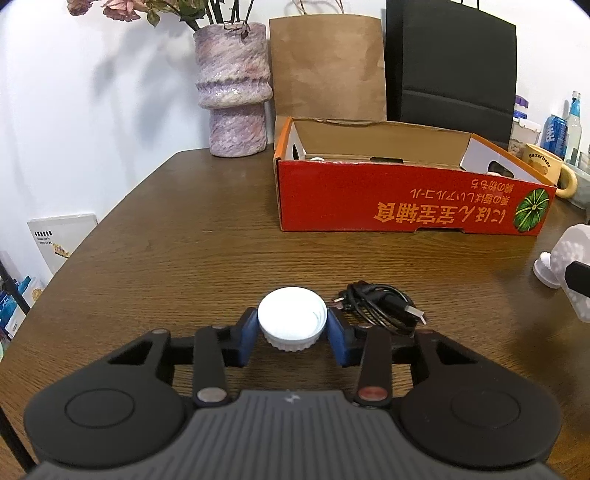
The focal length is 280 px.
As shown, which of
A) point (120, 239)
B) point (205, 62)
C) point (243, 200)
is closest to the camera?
point (120, 239)

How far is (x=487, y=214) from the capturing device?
23.7cm

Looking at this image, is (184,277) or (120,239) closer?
(184,277)

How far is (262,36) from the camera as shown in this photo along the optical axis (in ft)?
1.190

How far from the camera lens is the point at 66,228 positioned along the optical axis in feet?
2.269

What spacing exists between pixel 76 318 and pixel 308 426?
0.224 metres

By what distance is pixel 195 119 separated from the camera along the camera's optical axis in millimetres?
529

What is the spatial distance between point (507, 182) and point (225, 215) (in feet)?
1.000

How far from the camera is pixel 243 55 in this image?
355 mm

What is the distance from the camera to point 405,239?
9.78 inches

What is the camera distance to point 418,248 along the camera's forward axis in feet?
0.776

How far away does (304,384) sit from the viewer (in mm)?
140

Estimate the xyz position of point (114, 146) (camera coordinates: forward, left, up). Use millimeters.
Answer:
(556, 452, 254)

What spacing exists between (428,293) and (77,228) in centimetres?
95.1

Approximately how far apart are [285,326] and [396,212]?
15.8 cm

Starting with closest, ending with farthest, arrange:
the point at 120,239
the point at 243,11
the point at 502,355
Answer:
1. the point at 502,355
2. the point at 120,239
3. the point at 243,11

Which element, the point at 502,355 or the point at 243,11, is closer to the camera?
the point at 502,355

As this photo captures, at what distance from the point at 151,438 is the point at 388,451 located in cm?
4.7

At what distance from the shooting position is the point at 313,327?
144 millimetres

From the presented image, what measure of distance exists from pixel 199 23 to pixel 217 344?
0.539 m

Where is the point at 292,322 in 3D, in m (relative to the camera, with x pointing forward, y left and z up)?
(0.148, 0.001, -0.041)

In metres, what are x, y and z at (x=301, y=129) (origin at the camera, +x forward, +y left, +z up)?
(0.414, -0.012, 0.187)
